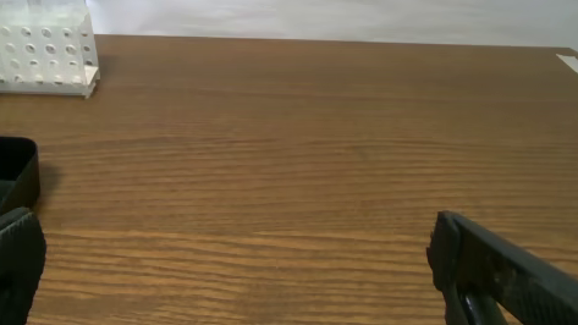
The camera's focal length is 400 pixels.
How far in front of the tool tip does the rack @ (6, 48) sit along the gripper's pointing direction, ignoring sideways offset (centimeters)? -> 34.5 centimeters
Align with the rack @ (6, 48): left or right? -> left
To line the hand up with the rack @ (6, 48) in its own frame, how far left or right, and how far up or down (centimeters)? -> left by 26.1 centimeters, then down by 7.4 centimeters
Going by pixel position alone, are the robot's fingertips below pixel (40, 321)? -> no
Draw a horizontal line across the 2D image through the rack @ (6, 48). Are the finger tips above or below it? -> below
